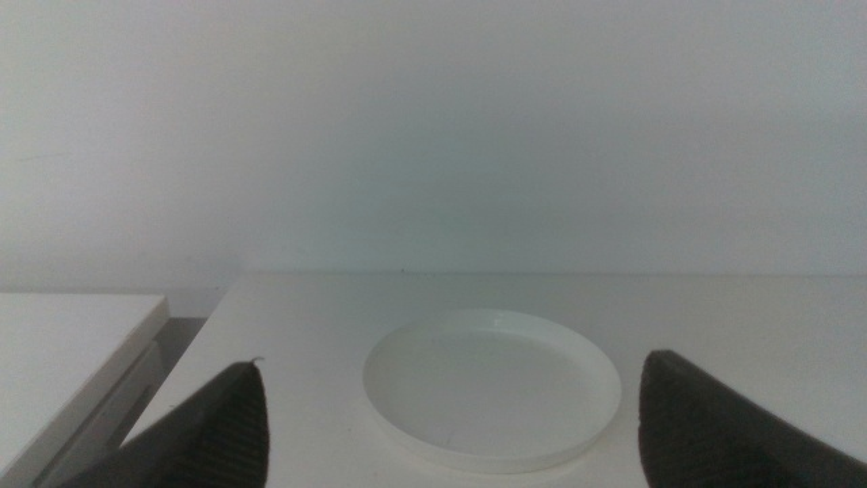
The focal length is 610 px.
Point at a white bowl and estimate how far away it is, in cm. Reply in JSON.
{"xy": [491, 387], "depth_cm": 46.4}
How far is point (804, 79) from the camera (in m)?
0.58
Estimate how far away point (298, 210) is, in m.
0.63
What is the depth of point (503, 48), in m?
0.57
